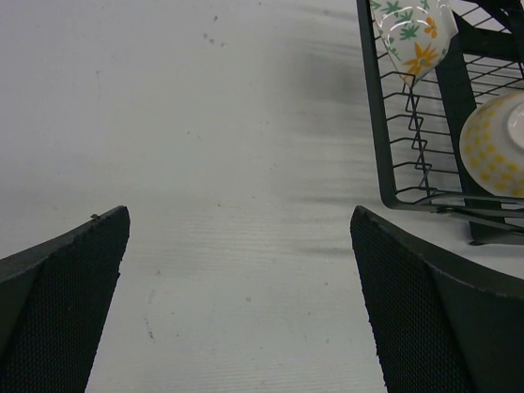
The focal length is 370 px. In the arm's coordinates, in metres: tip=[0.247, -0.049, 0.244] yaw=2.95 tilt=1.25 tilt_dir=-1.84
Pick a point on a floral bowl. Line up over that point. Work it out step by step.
Floral bowl: at (411, 12)
Going straight down, the gripper lands at: (192, 287)
Offset right in the image ≈ 0.167 m
Offset up in the image ≈ 0.221 m
Image right, in the arm's axes = (cos(yaw), sin(yaw)) = (cos(2.95), sin(2.95)) = (-0.982, 0.190)
Image up, in the arm's axes = (-sin(yaw), cos(yaw)) = (-0.190, -0.982)
Move = offset right × image right + offset up × image up = 0.167 × (-0.982, 0.190) + 0.221 × (-0.190, -0.982) = (-0.206, -0.185) m
Target = tip + move = (0.247, -0.049) + (-0.206, -0.185) = (0.041, -0.234) m
Distance to move = √((-0.206)² + (-0.185)²) = 0.277 m
Lined up already (within 0.02 m)? 0.277 ≥ 0.02, so no
